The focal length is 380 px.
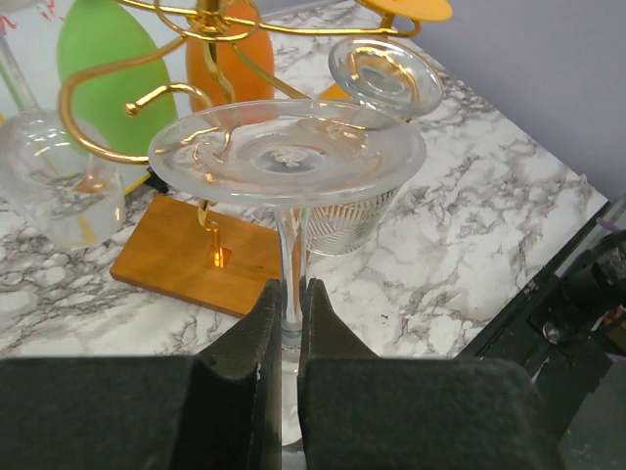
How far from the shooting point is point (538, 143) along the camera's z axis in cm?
75.2

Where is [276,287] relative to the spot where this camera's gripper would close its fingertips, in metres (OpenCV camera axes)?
(-0.007, -0.002, -0.015)

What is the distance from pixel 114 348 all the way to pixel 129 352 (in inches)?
0.65

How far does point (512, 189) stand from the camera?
0.661 m

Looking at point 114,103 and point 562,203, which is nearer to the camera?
point 114,103

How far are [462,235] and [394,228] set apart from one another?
0.359 feet

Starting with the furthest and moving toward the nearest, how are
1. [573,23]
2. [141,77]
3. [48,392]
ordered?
[573,23] → [141,77] → [48,392]

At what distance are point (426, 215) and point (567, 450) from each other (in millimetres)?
341

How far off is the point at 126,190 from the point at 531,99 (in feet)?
2.464

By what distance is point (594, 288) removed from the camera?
1.635 ft

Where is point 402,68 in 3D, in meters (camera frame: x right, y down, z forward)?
(0.042, -0.083, 0.185)

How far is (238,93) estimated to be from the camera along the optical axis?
328 millimetres

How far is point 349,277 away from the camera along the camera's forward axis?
1.666 ft

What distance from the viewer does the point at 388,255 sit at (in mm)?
538

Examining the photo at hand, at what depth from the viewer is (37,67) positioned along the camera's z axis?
0.397 metres

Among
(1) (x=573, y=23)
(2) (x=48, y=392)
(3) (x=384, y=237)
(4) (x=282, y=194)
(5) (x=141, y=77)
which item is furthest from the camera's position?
(1) (x=573, y=23)

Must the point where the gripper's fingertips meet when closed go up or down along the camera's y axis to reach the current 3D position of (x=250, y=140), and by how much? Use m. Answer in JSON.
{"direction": "up", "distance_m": 0.048}

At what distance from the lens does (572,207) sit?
0.668 metres

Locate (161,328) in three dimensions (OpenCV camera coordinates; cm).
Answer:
(-17.3, 9.9, 42.7)

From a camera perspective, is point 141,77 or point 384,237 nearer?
point 141,77

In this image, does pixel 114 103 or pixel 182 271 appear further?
pixel 182 271

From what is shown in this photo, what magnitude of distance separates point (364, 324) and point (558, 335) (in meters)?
0.272

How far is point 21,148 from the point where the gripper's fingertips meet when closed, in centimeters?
18.9

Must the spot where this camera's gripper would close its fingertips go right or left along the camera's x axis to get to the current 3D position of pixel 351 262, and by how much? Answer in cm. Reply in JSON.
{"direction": "right", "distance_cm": 5.4}

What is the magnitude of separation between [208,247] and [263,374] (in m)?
0.419

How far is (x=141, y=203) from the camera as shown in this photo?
504mm

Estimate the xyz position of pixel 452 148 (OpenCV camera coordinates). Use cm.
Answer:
(24.5, -16.4, 68.7)
